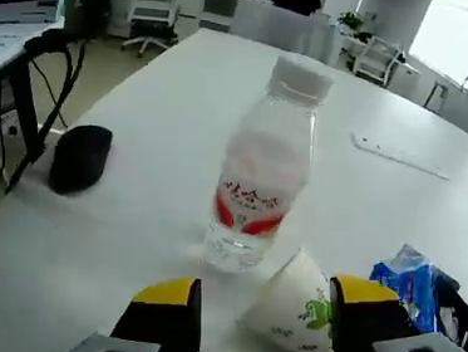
(1) Looking at this photo, what's the depth of the white lid at (296, 83)? (Unit: millimetres)
Solution: 123 mm
(2) Judging by the image, how wide do you think the white lid at (296, 83) is? (Unit: millimetres)
Solution: 18 mm
(3) Report the longest visible dimension of the white lid at (296, 83). (Unit: millimetres)
Solution: 29 mm
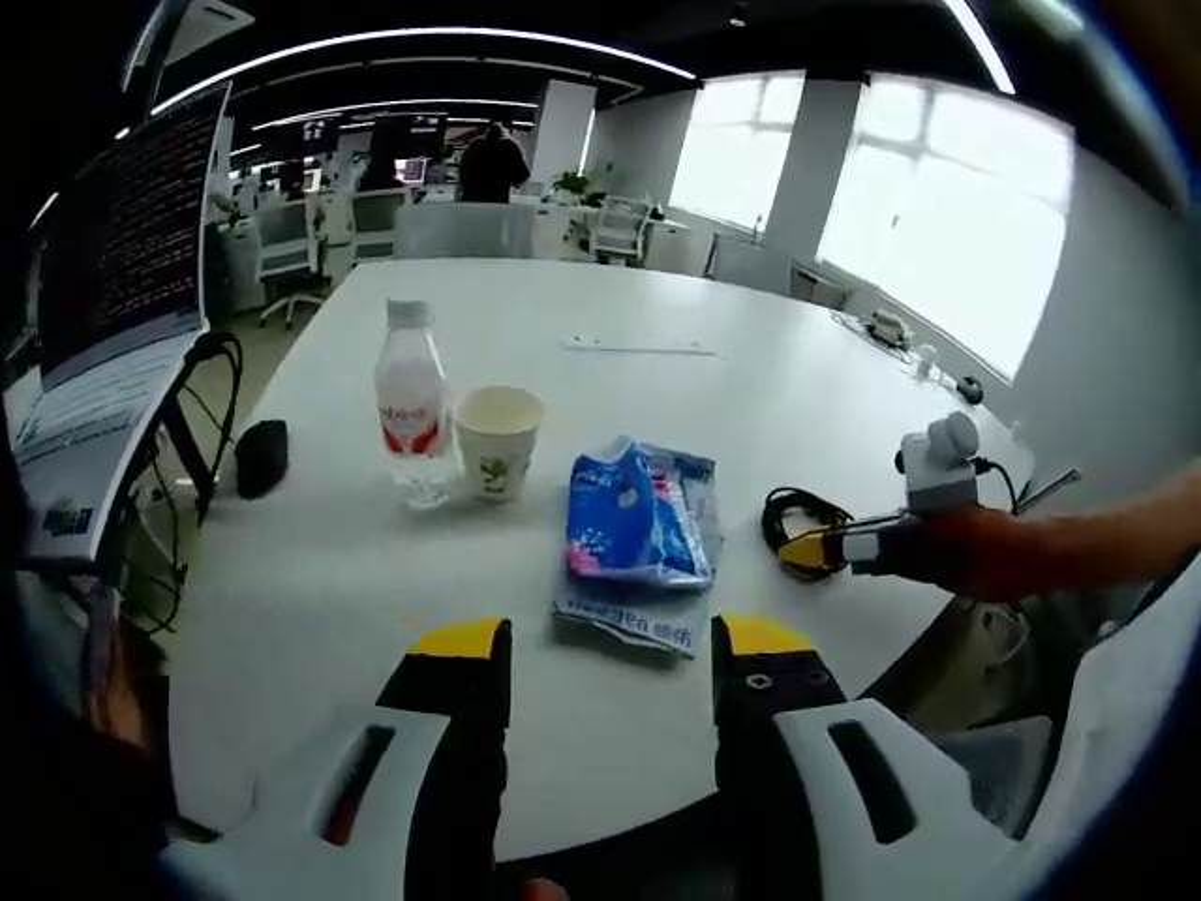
(4) Looking at this photo, what's the depth of the bright blue printed tissue packet at (640, 496)? (Unit: millimetres)
Solution: 314 mm
(5) Judging by the image, how wide do you think the paper cup at (498, 417) is? (Unit: millimetres)
Solution: 61 mm
(6) Report the longest visible dimension of the paper cup at (498, 417). (Unit: millimetres)
Solution: 94 mm
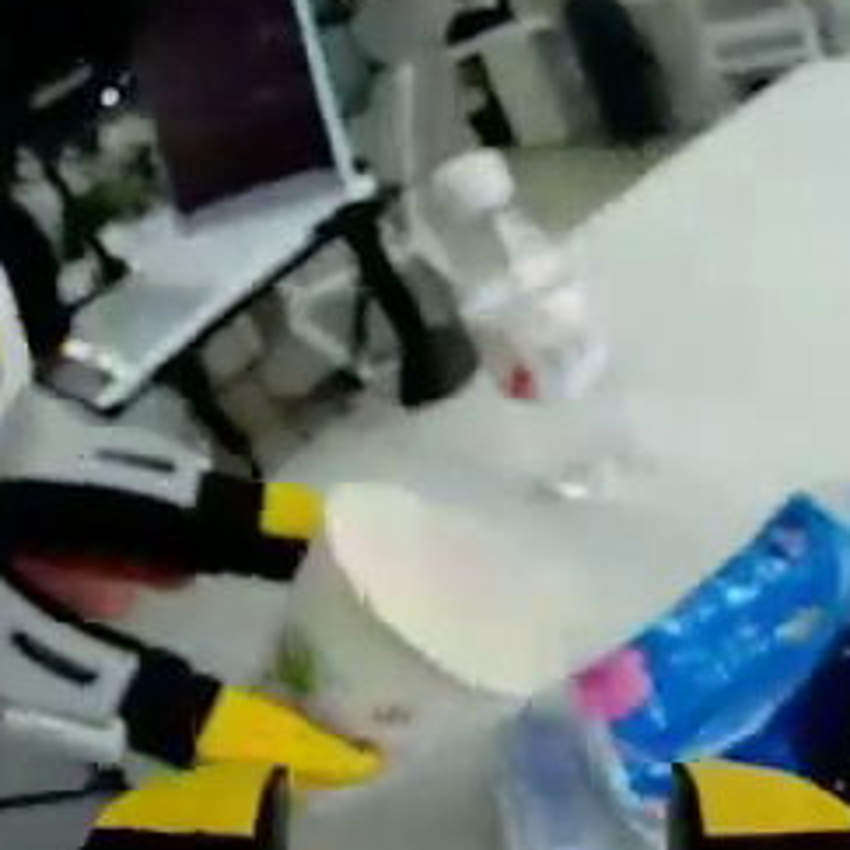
(7) Looking at this photo, what's the depth of the paper cup at (425, 627)? (Unit: millimetres)
Solution: 171 mm
(8) Judging by the image, how wide do you think the bottle at (526, 306) is? (Unit: millimetres)
Solution: 55 mm
